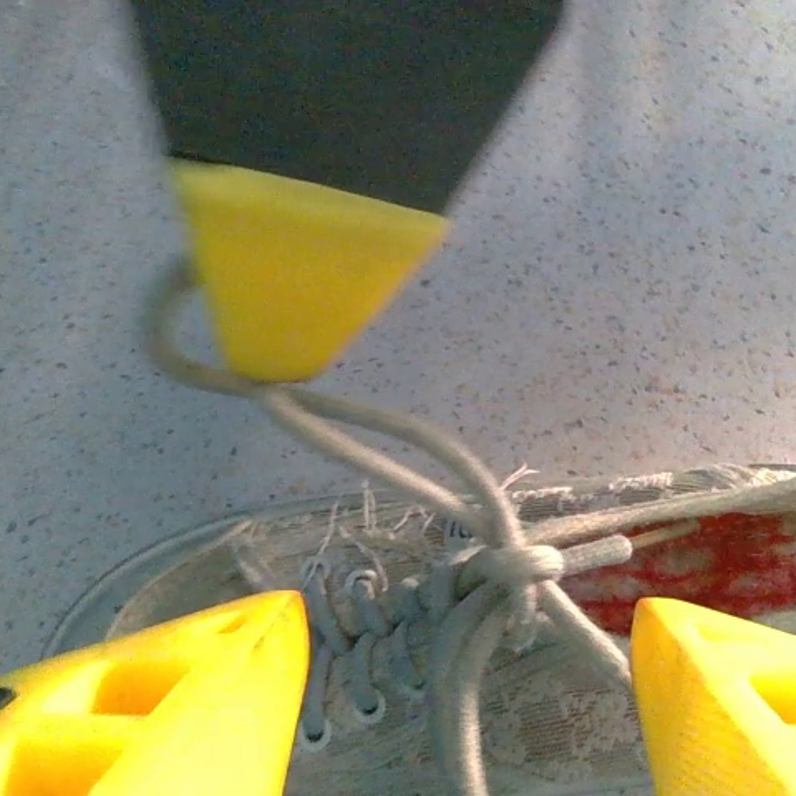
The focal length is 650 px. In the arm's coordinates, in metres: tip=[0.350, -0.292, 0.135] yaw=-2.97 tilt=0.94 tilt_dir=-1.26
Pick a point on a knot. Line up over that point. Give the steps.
Knot: at (509, 564)
Where the gripper would land: (516, 661)
Gap right in the image ≈ 0.002 m
Gap up in the image ≈ 0.017 m
Image right, in the arm's axes = (cos(yaw), sin(yaw)) = (cos(-2.97), sin(-2.97)) = (-0.985, -0.171)
Image up, in the arm's axes = (-sin(yaw), cos(yaw)) = (0.171, -0.985)
Move = gap right · image right + gap up · image up = 0.002 · (-0.985, -0.171) + 0.017 · (0.171, -0.985) = (0.001, -0.017) m
Target = tip + move = (0.350, -0.292) + (0.001, -0.017) = (0.351, -0.309) m
Length of the move = √(0.001² + (-0.017)²) = 0.017 m
Lined up already (within 0.02 m)? 0.017 < 0.02, so yes
